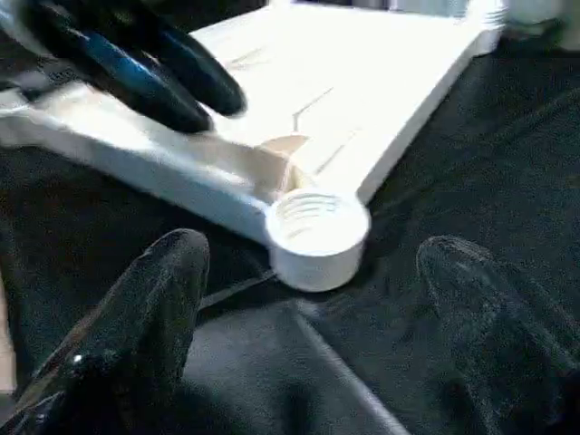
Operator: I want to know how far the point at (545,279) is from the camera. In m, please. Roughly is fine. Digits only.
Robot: 0.22
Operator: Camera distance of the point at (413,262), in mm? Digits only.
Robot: 228
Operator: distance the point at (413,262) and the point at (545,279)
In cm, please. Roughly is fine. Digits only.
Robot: 8
